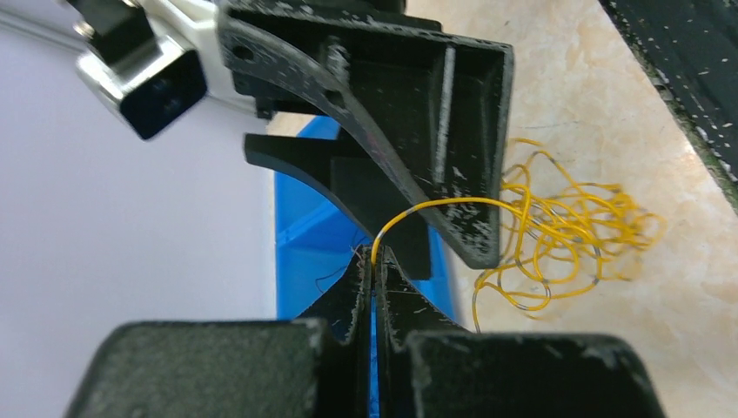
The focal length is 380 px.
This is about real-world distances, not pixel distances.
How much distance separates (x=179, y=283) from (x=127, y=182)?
0.727 ft

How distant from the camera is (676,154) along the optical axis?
0.305 m

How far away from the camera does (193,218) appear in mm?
776

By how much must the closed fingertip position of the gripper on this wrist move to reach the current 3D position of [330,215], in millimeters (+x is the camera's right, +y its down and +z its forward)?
(-56, -11, 324)

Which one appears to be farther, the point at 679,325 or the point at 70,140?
the point at 70,140

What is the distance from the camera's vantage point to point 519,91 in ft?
1.397

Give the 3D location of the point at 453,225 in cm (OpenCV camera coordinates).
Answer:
(2.7, 0.5, 12.9)

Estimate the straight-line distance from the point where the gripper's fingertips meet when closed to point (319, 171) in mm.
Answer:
70

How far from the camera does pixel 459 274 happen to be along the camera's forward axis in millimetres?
443

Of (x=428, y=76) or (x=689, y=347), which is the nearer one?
(x=428, y=76)

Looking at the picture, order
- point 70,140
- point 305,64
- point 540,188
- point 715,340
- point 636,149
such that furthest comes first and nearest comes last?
point 70,140 > point 540,188 > point 636,149 > point 715,340 > point 305,64

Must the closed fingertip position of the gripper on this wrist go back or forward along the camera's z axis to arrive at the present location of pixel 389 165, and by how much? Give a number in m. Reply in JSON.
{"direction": "back", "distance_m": 0.021}

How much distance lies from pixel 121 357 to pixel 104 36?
148 millimetres

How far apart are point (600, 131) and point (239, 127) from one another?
0.829 metres

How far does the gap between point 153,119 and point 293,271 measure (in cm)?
41.5

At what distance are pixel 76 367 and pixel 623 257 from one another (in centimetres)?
73.2

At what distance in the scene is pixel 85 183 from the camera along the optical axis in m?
0.673

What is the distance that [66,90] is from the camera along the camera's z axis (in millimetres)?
718

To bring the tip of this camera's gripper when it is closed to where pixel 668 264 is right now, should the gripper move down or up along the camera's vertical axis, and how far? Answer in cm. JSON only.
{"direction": "down", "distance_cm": 2.5}

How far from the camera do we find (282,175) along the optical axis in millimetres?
612

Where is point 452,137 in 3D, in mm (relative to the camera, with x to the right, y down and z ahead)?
(28, -26, 137)

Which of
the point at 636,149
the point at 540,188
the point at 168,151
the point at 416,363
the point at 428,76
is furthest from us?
the point at 168,151

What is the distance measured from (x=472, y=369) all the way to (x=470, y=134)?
0.382ft

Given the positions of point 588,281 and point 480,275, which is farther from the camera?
point 480,275

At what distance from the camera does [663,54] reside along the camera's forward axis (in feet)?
1.059

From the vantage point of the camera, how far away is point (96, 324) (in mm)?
597

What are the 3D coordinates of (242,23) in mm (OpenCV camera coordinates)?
(-40, -55, 111)
